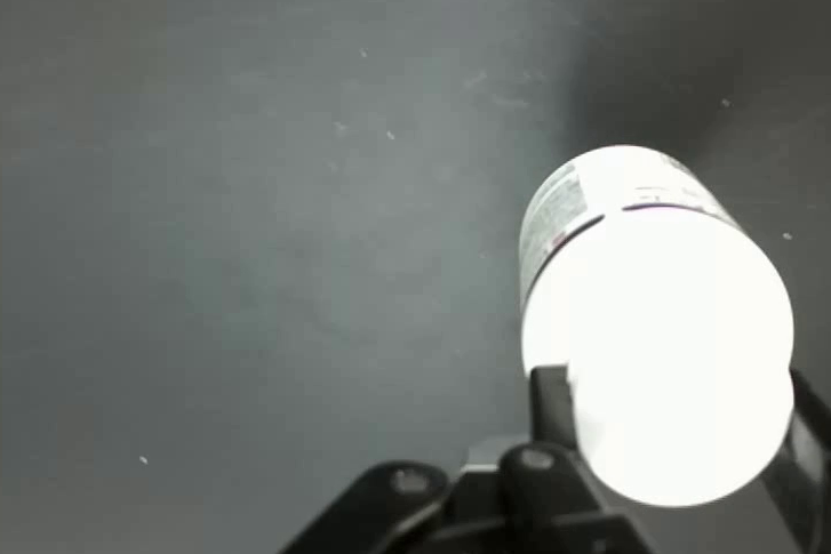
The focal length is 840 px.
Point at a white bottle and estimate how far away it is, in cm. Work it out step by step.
Location: (658, 312)
Endpoints: (570, 381), (761, 253)
Apparent size = √((761 − 570)² + (381 − 253)²) = 230 px
True size ≈ 4.5 cm
Distance from the camera = focal length × true size / apparent size = 840 × 4.5 / 230 = 16.4 cm
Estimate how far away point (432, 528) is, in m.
0.112
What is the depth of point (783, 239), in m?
0.318
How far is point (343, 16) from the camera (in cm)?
29.2
